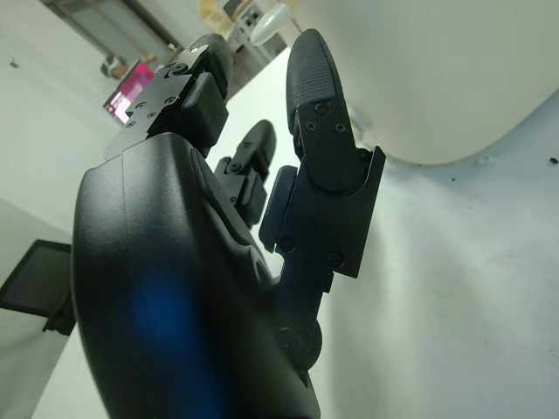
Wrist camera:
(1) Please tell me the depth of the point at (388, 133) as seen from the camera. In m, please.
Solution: About 0.146 m.
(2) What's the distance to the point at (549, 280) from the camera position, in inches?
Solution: Maybe 3.7 in.
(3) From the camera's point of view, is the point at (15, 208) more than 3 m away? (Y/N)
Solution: N
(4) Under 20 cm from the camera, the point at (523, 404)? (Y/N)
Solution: Y
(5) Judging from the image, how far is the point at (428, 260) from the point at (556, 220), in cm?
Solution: About 5.1 cm apart.
